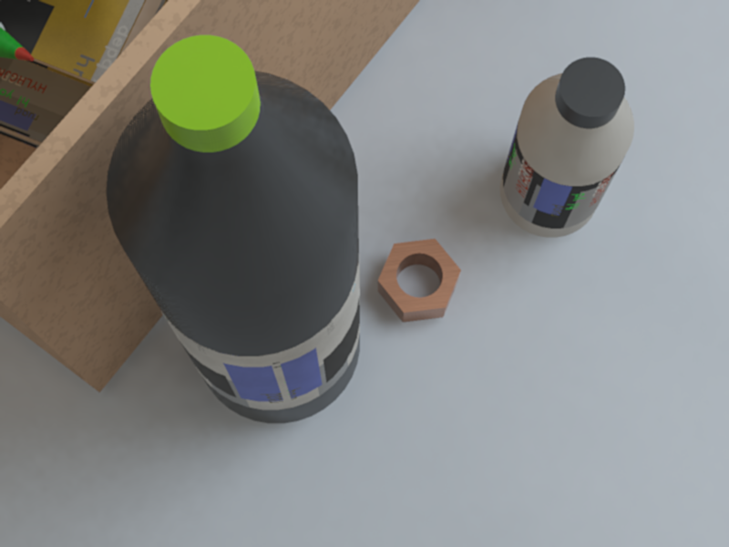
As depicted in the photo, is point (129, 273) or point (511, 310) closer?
point (129, 273)

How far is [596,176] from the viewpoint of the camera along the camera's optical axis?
22.45 inches

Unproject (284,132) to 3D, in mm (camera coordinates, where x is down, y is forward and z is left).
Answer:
(-44, 372, 25)

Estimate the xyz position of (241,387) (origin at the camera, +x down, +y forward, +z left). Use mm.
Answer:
(51, 537, 56)

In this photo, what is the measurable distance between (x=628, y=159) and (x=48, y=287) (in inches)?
13.35

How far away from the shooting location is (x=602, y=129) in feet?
1.802

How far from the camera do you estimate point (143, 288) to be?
0.585 metres

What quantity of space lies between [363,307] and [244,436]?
0.307 feet

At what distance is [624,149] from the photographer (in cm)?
56.7

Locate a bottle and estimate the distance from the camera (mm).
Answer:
[244, 228], 377 mm

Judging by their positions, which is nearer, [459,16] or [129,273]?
[129,273]

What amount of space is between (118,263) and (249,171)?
0.623 feet

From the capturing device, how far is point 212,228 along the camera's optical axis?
1.233ft

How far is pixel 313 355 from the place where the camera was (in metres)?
0.504

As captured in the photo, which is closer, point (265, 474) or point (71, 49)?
point (71, 49)

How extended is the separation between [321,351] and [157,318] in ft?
0.508

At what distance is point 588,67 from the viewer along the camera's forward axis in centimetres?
53.9

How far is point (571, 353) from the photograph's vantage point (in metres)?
0.634
